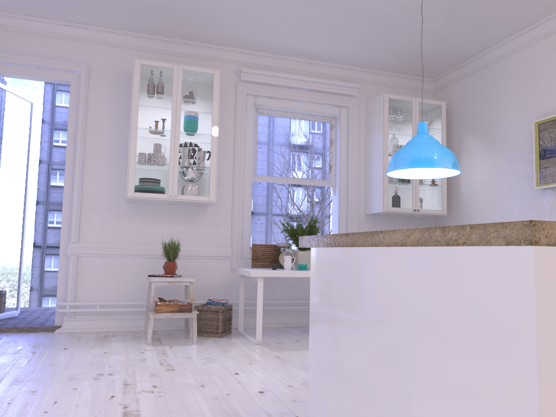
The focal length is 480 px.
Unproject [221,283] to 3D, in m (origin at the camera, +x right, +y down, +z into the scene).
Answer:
(-0.58, 0.77, 4.95)

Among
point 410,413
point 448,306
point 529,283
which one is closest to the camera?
point 529,283

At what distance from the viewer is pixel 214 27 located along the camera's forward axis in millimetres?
4664

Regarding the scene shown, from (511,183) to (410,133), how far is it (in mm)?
1185

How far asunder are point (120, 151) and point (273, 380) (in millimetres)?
2866

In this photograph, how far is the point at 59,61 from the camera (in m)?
4.60

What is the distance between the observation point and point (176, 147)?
178 inches

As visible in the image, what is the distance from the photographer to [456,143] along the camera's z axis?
5496 millimetres

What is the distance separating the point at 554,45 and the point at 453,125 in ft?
4.68

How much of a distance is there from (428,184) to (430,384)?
4519 mm

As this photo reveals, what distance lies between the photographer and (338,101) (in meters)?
5.53

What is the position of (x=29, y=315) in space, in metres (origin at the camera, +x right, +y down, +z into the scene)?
(-2.83, 1.21, 5.47)

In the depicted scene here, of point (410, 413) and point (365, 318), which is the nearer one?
point (410, 413)

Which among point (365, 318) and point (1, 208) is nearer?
point (365, 318)

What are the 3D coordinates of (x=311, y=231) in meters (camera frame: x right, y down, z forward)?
(0.32, 0.22, 4.68)

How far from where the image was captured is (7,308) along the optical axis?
16.7ft

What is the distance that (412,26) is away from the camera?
4.55 metres

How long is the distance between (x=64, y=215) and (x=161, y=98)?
1454 mm

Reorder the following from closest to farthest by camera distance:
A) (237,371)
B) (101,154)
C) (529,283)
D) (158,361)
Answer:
(529,283) < (237,371) < (158,361) < (101,154)

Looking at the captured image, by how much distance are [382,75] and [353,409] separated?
4.90 meters

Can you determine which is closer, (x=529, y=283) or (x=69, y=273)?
(x=529, y=283)

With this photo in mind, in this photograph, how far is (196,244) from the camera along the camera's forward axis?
4897 millimetres

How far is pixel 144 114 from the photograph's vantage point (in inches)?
175
